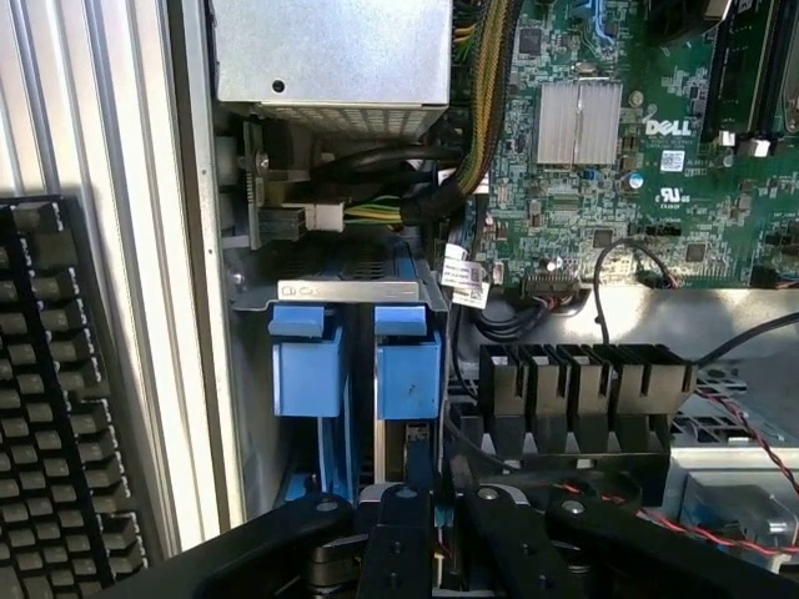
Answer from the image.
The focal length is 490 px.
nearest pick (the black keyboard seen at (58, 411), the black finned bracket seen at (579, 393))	black finned bracket
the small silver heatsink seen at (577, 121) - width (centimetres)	4.5
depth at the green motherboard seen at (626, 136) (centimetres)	27.8
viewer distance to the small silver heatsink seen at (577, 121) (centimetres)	26.7
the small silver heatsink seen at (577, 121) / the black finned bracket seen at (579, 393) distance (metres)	0.147
